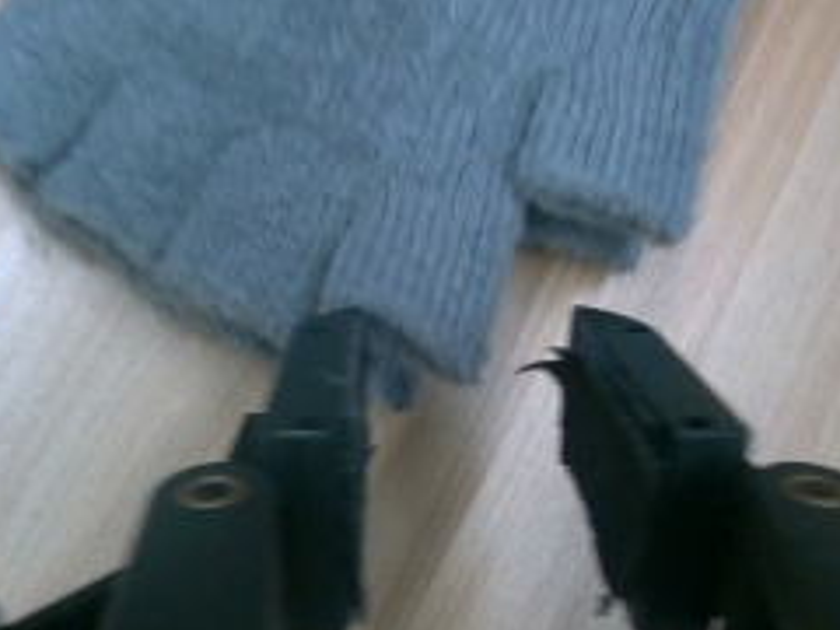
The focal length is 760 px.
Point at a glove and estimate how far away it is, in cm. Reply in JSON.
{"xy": [344, 127], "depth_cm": 12.9}
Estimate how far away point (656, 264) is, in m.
0.143
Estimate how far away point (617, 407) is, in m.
0.088
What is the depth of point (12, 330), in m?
0.124
